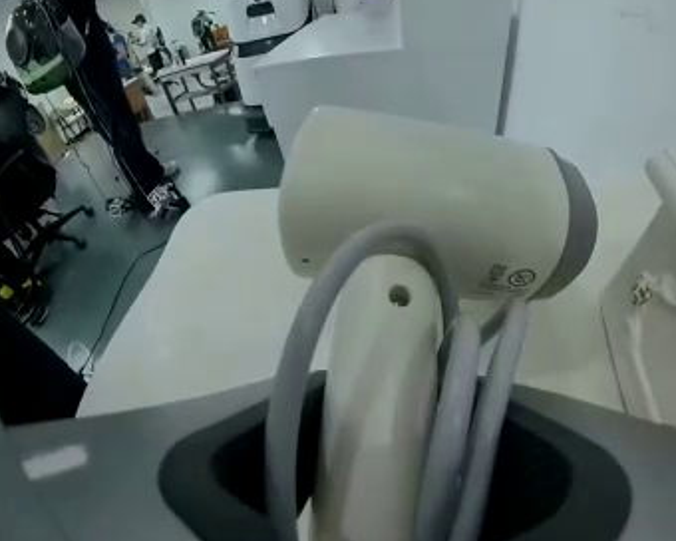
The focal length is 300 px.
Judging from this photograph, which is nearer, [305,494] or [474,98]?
[305,494]

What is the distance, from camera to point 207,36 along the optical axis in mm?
2546

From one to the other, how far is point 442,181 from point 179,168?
2.321 meters

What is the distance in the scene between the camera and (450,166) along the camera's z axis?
0.097m

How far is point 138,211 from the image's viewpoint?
6.282 ft

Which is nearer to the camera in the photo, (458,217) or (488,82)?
(458,217)

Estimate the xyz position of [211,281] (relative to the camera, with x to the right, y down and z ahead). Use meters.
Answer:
(-0.083, 0.008, 0.197)

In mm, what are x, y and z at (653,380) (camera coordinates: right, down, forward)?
(108, 44, 69)

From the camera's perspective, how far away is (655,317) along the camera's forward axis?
0.072 meters

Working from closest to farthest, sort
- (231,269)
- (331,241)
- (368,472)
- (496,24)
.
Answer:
(368,472), (331,241), (231,269), (496,24)

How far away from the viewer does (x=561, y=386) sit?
0.108m

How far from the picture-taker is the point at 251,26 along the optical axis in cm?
152.9

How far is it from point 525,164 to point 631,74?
27.2cm

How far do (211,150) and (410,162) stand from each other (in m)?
2.320

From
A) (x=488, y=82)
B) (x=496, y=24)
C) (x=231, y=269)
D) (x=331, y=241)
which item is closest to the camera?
(x=331, y=241)

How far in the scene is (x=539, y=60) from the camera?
356 millimetres

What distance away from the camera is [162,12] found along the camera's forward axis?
2.503m

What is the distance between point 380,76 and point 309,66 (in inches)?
6.75

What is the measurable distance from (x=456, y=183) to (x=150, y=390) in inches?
7.40

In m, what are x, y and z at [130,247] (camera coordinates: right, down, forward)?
(-1.259, -0.111, 1.699)

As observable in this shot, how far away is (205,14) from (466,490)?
12.557 feet

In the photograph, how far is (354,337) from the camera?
94mm

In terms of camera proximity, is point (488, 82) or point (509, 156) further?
point (488, 82)
